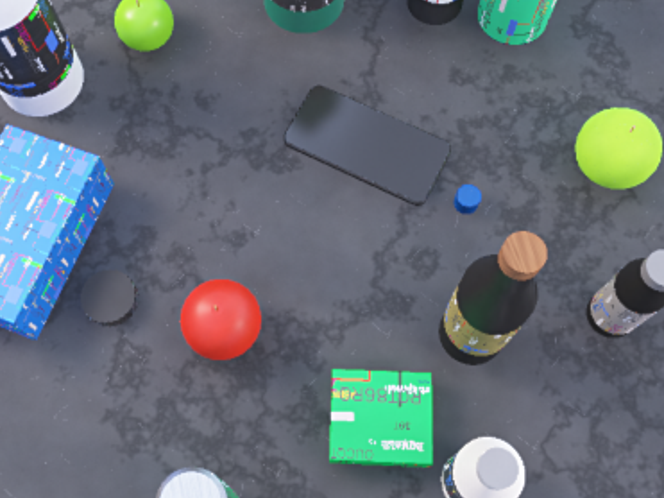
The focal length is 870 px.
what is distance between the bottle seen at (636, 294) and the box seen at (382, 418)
235 mm.
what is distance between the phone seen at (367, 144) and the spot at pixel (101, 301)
302 mm.
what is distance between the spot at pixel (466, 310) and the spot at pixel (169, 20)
440 mm.
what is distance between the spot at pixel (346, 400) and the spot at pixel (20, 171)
365 mm.
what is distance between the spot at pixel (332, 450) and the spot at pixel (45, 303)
296 mm.
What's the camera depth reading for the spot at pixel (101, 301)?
808 mm.
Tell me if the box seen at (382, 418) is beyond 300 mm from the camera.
Yes.
